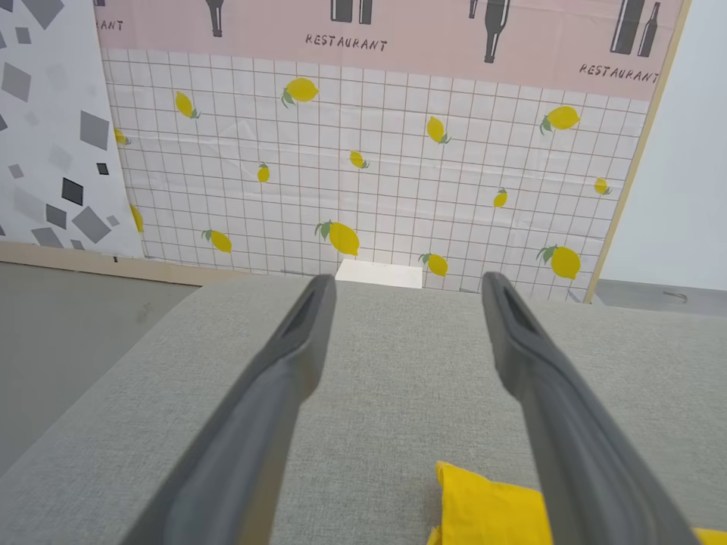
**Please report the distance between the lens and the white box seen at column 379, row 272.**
I'd estimate 96.0 centimetres.

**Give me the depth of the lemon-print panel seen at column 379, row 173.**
Roughly 89.2 centimetres from the viewpoint.

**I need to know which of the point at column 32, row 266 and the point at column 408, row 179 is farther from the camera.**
The point at column 32, row 266 is the more distant one.

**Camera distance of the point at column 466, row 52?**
74.6 centimetres, roughly.

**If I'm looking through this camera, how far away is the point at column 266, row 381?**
Roughly 7.4 centimetres from the viewpoint.

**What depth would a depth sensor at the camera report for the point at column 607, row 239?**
About 89.0 centimetres.

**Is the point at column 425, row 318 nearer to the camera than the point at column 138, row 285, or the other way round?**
Closer: the point at column 425, row 318

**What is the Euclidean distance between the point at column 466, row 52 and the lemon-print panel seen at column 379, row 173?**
Looks like 32.3 centimetres.

